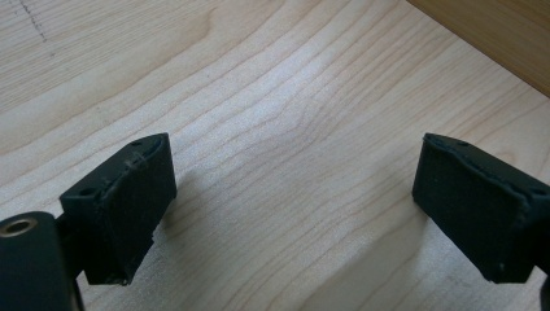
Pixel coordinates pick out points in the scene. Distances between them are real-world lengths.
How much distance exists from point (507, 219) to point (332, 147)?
0.184 ft

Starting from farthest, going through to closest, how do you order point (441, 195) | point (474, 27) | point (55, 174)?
point (474, 27), point (55, 174), point (441, 195)

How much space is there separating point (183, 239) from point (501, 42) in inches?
5.73

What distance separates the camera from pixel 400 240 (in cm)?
9.2

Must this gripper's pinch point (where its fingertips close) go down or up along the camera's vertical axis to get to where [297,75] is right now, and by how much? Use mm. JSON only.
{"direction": "up", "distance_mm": 35}

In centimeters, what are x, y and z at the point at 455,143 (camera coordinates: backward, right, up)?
(-7.9, 5.1, 0.4)

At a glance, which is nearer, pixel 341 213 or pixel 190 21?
pixel 341 213

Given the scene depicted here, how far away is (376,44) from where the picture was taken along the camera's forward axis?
125 mm

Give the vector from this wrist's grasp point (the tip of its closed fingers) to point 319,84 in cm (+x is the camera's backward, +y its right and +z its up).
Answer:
(-0.4, 0.8, 3.1)

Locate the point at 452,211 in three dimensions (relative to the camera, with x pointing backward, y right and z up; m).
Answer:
(-0.076, 0.048, -0.015)

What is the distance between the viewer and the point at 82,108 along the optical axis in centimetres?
11.1

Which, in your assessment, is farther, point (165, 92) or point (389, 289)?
point (165, 92)

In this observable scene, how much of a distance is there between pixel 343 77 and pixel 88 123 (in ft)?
0.34

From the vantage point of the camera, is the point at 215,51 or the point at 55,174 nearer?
the point at 55,174

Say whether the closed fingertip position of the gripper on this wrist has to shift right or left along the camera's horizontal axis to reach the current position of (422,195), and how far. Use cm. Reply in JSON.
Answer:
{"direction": "right", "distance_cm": 3.7}

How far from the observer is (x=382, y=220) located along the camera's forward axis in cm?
9.5

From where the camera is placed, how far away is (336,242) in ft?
0.30

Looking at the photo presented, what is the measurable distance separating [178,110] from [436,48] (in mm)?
115

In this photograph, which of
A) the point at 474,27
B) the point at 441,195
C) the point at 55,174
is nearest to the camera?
the point at 441,195

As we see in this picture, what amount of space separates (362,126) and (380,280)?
55 millimetres

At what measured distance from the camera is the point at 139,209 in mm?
70

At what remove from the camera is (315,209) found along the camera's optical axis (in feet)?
0.32

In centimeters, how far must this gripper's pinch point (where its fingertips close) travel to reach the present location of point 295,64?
4.2

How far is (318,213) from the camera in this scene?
0.313ft

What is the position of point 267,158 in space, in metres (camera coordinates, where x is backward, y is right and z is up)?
(-0.103, -0.003, -0.001)

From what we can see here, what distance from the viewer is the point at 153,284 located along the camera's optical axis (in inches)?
3.39

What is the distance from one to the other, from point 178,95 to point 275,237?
0.223 feet
